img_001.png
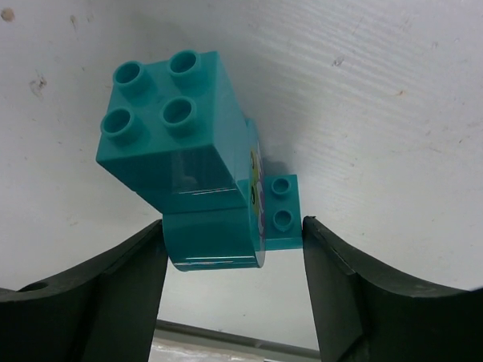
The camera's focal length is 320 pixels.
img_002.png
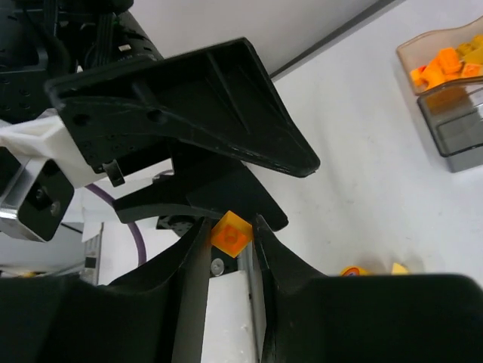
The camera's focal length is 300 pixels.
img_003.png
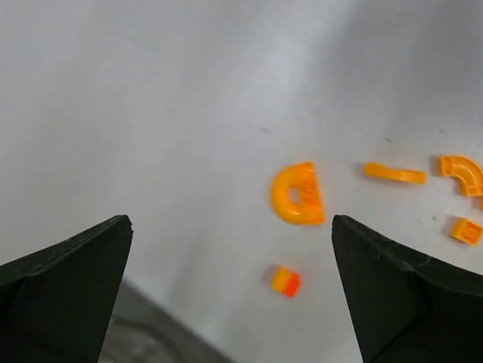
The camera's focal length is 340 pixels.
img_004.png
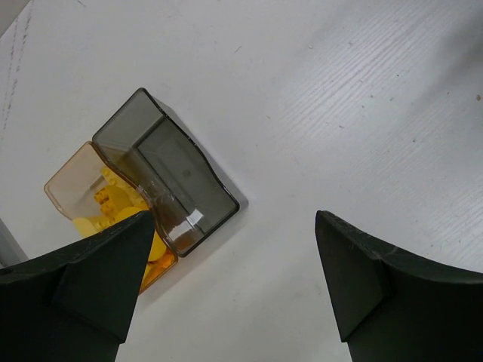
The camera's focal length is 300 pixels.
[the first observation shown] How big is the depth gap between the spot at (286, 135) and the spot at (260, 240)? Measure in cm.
2.4
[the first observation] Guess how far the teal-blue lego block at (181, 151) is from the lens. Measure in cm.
7.9
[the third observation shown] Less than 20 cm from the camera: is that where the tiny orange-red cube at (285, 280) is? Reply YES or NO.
NO
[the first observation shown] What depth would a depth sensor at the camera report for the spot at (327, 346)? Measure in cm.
10.2
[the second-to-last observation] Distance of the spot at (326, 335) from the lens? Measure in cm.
27.0
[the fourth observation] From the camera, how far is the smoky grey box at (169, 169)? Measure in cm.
35.8
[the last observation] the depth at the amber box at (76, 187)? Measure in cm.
35.6
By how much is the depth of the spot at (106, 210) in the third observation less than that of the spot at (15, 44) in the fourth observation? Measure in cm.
12.4
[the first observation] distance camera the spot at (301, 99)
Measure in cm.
14.0
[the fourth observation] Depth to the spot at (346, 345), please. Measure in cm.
10.6
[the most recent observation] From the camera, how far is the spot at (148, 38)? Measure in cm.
36.6
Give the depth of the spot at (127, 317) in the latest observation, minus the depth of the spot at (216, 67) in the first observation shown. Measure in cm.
2.8
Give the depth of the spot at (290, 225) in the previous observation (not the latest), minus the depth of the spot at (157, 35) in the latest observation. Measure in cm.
-9.3
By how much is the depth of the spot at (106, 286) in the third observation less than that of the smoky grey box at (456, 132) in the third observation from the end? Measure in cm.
23.0
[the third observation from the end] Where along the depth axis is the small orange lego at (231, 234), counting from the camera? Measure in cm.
14.3
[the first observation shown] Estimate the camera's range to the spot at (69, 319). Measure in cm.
6.5
